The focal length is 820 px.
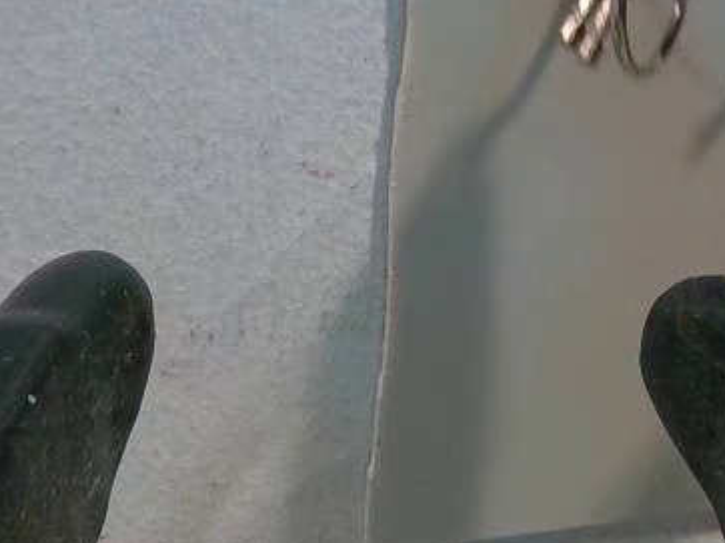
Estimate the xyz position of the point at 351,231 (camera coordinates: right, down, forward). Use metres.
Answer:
(-0.003, -0.011, 0.214)

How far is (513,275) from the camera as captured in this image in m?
0.23

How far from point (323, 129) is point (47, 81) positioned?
0.218 ft

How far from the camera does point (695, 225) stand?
0.24 m

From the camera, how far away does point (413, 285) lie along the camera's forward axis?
0.22 m

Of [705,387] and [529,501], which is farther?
[529,501]

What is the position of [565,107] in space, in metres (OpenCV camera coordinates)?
(0.054, -0.044, 0.217)

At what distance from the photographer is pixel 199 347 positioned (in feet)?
0.70

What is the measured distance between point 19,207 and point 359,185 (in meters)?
0.08

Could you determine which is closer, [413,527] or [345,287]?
[345,287]

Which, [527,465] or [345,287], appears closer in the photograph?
[345,287]

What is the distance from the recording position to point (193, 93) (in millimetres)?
192

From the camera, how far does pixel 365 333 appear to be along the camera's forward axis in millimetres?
225

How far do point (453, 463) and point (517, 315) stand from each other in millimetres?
50

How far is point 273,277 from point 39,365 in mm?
144

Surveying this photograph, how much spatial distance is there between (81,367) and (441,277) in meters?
0.16

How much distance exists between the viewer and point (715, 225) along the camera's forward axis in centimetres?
24.2

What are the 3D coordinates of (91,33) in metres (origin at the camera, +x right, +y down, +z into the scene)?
(-0.062, -0.054, 0.181)

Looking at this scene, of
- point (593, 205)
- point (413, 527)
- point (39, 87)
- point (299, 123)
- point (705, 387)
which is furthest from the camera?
point (413, 527)

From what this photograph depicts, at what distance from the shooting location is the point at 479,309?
0.757 feet

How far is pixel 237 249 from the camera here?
207 mm

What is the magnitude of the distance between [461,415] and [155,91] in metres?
0.13

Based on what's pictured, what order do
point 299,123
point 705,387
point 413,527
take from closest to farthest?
point 705,387 → point 299,123 → point 413,527
